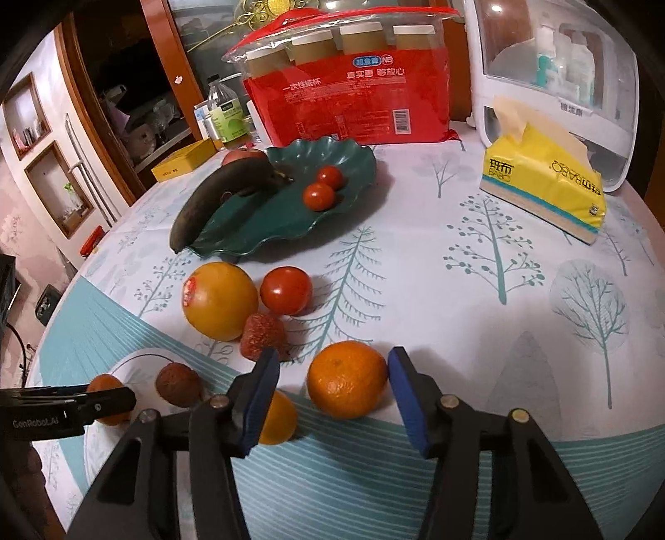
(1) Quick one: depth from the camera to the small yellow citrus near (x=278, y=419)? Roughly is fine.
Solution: It's 11 centimetres away.
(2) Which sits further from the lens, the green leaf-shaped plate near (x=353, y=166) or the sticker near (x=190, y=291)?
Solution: The green leaf-shaped plate is further away.
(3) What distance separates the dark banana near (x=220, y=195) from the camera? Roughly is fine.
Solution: Close to 23 centimetres.
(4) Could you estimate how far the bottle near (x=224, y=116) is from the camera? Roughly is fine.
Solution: It's about 43 centimetres away.
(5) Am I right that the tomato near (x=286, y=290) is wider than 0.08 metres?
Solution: no
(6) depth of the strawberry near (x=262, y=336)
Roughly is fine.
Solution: Depth: 14 centimetres.
